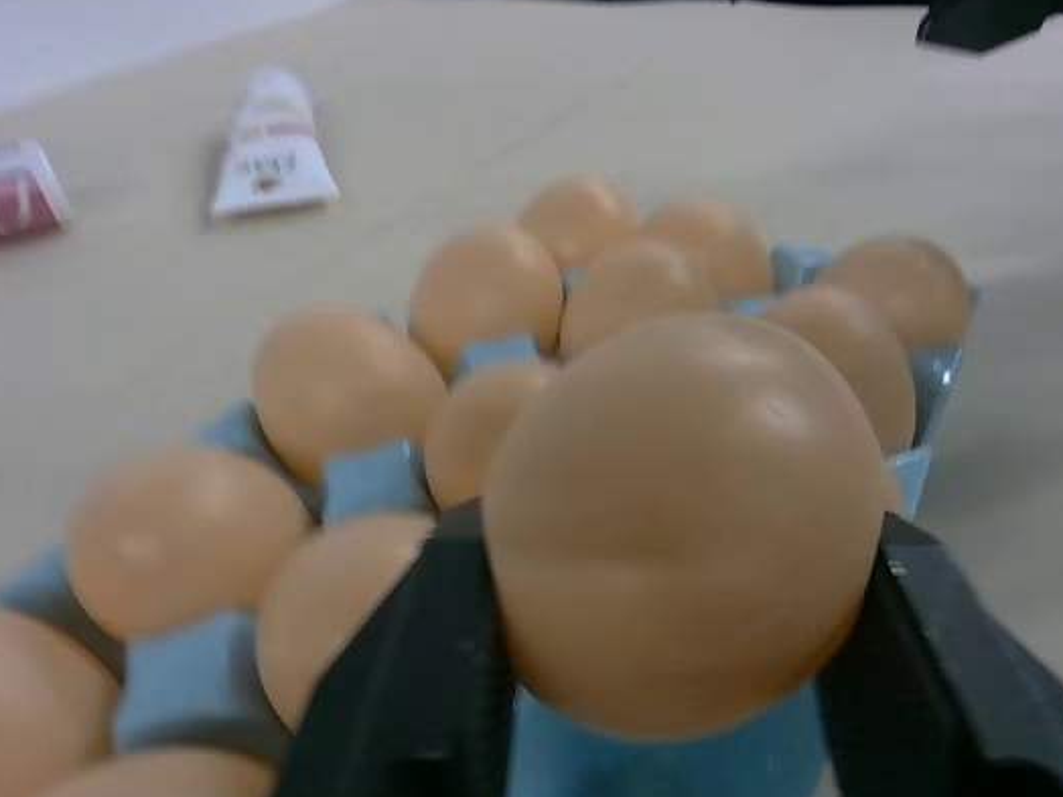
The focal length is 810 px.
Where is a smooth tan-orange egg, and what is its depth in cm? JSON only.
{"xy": [682, 503], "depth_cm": 6.9}
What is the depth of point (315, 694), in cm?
6.4
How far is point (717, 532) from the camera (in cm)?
6.9
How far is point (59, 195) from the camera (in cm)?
37.3
